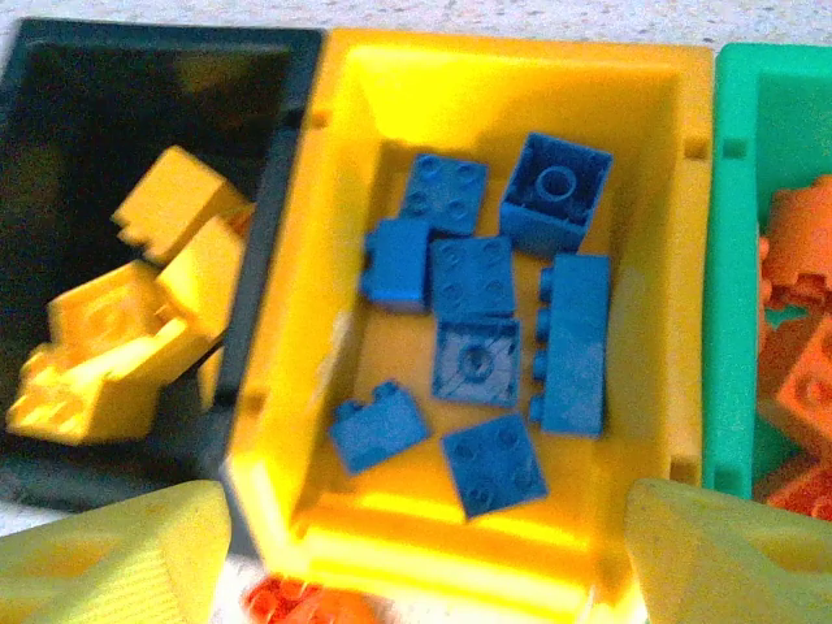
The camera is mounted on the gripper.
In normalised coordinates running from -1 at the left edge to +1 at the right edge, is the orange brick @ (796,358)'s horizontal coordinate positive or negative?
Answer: positive
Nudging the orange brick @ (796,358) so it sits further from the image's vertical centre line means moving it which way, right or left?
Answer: right
